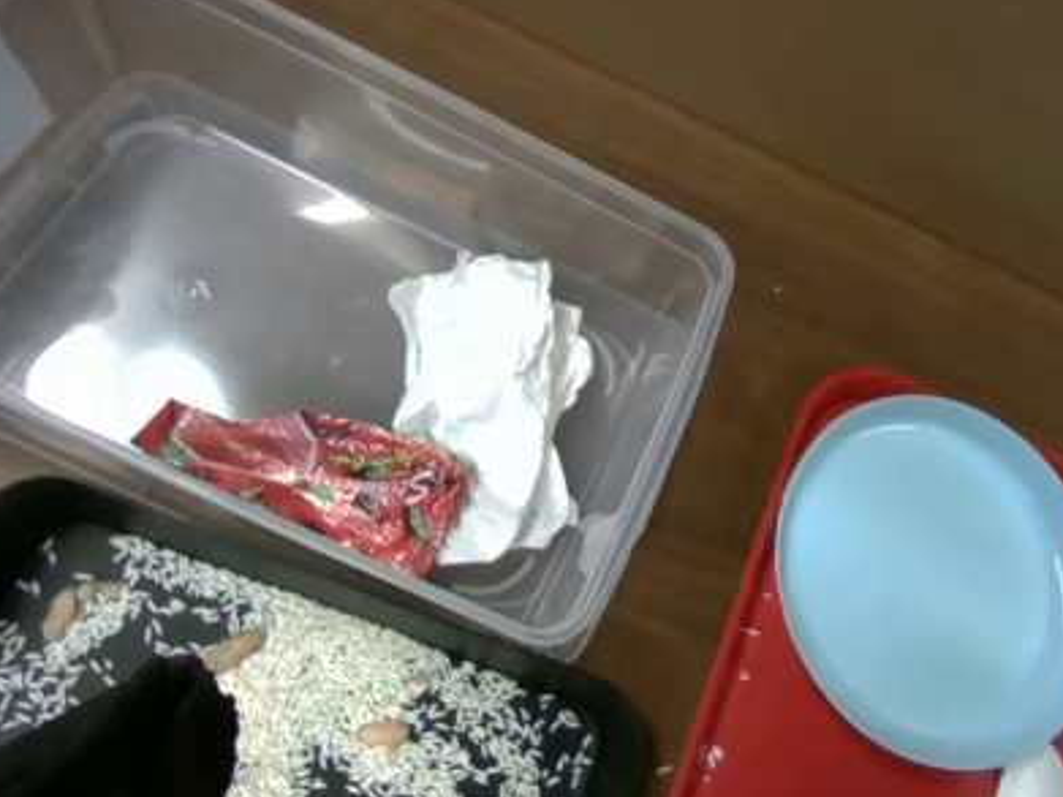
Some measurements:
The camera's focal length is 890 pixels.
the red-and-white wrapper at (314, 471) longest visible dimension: 13.8 cm
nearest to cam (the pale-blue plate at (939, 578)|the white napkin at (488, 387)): The white napkin
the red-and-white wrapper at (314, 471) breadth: 4.6 cm
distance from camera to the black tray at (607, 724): 38.8 cm
